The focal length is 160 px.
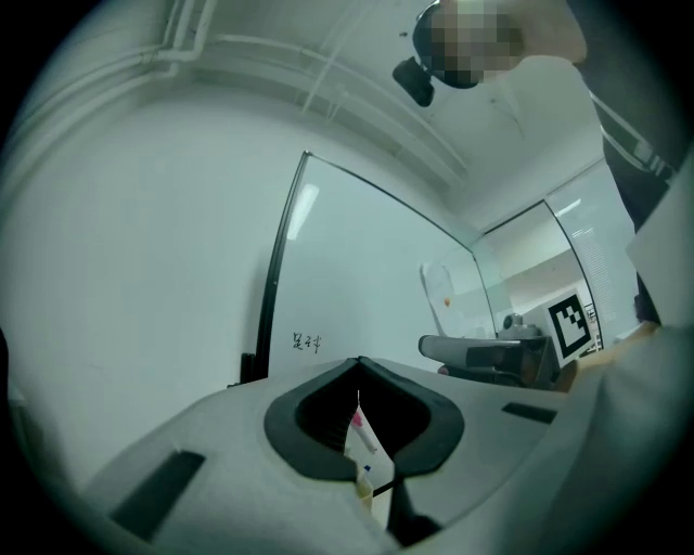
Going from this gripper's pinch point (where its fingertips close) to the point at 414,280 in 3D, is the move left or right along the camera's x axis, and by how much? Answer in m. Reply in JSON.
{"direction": "right", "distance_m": 0.189}

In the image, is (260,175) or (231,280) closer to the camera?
(231,280)

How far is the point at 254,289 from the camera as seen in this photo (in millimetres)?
537

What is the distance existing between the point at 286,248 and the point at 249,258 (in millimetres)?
373

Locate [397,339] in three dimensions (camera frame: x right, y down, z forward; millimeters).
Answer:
(110, 150, 368)

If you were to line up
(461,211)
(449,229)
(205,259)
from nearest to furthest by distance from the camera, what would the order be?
(205,259) < (449,229) < (461,211)

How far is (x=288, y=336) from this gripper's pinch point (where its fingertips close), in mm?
184

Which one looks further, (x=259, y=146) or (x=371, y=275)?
(x=259, y=146)

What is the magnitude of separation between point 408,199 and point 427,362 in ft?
5.065

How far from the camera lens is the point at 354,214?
450mm

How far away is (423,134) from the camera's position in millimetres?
1614

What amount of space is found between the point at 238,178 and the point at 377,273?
0.836 m

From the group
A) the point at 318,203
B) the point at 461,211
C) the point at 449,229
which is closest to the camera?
the point at 318,203

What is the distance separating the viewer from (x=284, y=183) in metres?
0.791

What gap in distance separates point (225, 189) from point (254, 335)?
0.673 meters

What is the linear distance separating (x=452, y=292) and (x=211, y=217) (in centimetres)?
103.1

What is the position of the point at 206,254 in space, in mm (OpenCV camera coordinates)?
(-531, -84, 486)

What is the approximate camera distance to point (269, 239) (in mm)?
638

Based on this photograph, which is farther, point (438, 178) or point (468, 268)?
point (438, 178)

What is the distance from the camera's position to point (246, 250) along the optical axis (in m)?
0.571

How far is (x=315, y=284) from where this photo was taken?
31.1 cm

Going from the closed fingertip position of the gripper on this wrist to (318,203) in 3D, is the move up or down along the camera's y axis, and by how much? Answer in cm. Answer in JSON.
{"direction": "up", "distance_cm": 24.3}

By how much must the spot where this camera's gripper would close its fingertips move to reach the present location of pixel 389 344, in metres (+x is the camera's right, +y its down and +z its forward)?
(0.080, 0.099, 0.242)

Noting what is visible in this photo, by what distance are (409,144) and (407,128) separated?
9.53 inches

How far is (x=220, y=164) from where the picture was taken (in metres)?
0.623

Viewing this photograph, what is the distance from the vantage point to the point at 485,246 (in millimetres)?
1519

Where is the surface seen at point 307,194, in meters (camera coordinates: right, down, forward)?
(-0.111, -0.211, 0.384)
